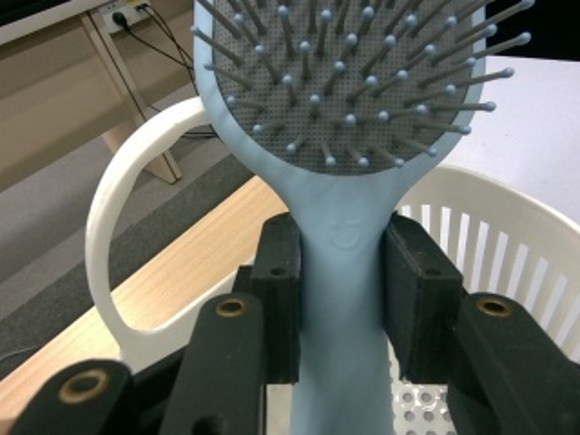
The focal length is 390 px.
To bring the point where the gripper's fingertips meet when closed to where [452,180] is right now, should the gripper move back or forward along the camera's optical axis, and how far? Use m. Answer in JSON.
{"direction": "forward", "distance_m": 0.036}

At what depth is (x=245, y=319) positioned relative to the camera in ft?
0.222

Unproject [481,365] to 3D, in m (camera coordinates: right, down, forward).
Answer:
(0.030, 0.023, 0.060)

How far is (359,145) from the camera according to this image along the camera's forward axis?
0.285 feet

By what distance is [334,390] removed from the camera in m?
0.092

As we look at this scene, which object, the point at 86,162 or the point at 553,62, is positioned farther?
the point at 86,162

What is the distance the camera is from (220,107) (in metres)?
0.086

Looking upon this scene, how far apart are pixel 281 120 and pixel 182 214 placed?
150.4cm

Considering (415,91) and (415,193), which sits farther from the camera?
(415,193)

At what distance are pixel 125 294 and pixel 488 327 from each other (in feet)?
1.025

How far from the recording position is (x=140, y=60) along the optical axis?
1.432 m

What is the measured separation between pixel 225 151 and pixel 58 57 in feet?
2.427

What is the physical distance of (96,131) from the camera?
55.59 inches

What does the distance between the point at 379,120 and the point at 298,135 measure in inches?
0.71

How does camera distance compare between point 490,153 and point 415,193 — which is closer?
point 415,193

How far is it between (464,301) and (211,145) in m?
1.887

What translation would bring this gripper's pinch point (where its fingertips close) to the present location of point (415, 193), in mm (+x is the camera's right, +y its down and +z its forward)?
(38, -18, 48)

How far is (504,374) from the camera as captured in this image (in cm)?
5.4

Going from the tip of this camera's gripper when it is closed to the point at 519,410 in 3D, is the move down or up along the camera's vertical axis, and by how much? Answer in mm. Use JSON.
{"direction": "down", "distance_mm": 17}

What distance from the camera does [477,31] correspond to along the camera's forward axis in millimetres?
80

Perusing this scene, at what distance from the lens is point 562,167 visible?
0.918ft

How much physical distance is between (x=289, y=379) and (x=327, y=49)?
0.069 m

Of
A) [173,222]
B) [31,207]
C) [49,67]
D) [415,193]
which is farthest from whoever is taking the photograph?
[31,207]

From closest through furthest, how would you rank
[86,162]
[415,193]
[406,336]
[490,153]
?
[406,336]
[415,193]
[490,153]
[86,162]

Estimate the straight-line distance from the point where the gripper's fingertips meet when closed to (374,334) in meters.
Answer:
0.029

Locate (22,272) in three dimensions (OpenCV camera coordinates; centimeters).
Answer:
(-98.4, 20.4, 148.2)

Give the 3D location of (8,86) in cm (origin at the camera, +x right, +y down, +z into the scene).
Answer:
(-82.6, -38.6, 118.2)
